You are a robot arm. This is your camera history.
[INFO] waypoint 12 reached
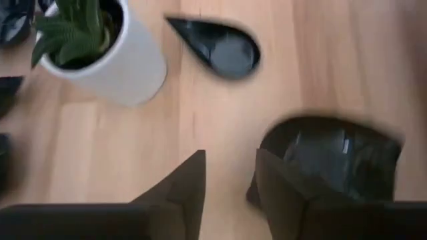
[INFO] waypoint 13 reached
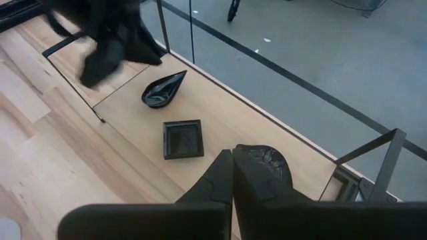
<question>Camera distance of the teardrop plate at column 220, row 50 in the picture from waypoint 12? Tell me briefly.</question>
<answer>That's 200 mm.</answer>
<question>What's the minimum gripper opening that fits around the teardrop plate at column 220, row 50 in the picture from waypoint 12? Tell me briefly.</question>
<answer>42 mm or so.</answer>
